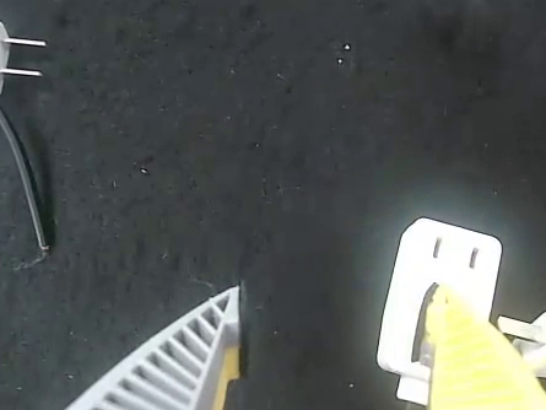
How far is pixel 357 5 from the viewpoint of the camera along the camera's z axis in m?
0.23

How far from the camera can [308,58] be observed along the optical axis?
0.711ft

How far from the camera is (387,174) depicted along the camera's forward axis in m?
0.20

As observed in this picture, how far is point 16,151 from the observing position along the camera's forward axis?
0.625 ft

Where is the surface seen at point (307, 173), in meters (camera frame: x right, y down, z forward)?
(0.012, -0.011, 0.200)

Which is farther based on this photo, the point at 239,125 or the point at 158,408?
the point at 239,125

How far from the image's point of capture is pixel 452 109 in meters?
0.21

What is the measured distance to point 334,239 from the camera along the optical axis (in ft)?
0.63

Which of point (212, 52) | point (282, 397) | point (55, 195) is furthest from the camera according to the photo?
point (212, 52)

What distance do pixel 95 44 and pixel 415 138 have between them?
12.5cm

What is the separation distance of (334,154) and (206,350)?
117 mm

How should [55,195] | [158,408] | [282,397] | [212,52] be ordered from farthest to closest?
[212,52] > [55,195] > [282,397] > [158,408]

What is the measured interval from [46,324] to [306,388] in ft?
0.28

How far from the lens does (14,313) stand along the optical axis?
18.2cm

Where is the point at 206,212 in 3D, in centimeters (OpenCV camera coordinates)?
(-2.3, 0.3, 19.4)

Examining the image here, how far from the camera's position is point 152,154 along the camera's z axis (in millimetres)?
202

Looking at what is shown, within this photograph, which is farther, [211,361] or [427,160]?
[427,160]

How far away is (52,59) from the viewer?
21.4 centimetres

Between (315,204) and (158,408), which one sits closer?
(158,408)

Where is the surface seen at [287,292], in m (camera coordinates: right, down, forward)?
(0.005, 0.029, 0.185)

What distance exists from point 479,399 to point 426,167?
0.13 metres

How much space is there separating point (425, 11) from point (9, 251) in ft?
0.58

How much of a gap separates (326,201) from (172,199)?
54 millimetres
